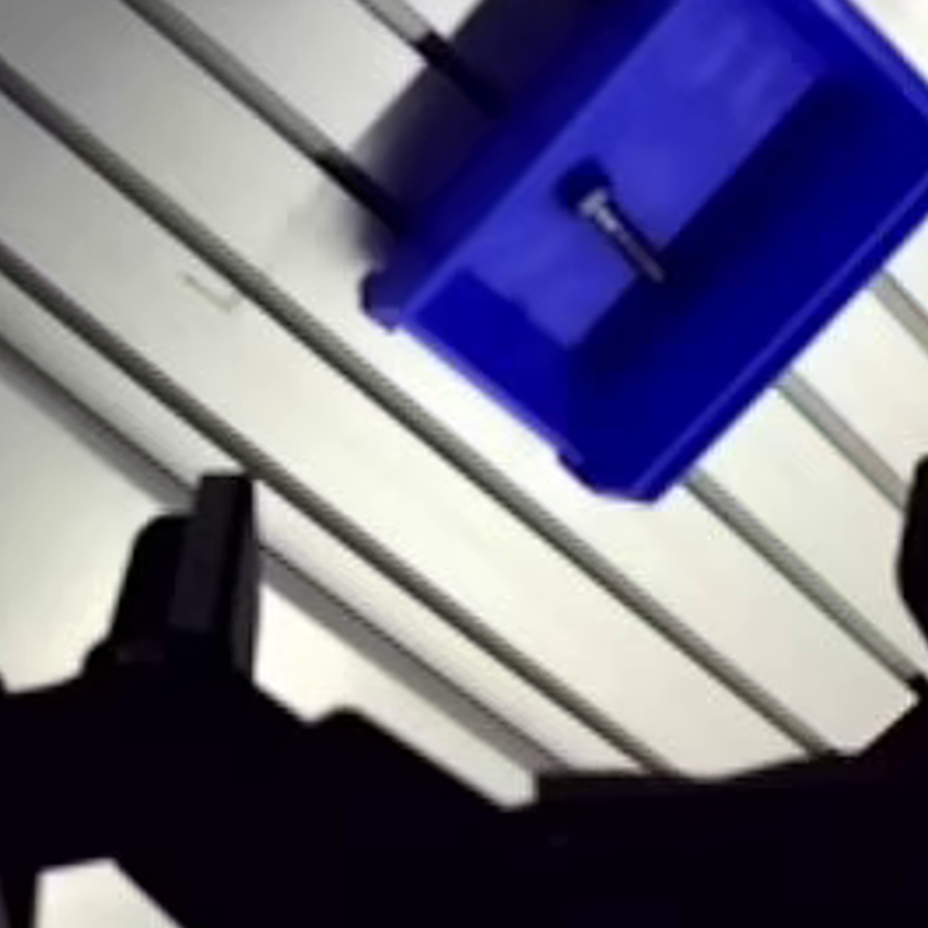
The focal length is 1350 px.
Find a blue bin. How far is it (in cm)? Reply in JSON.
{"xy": [730, 103], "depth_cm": 43.2}
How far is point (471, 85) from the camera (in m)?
0.438
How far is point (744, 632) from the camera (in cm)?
50.6
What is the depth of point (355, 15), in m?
0.424
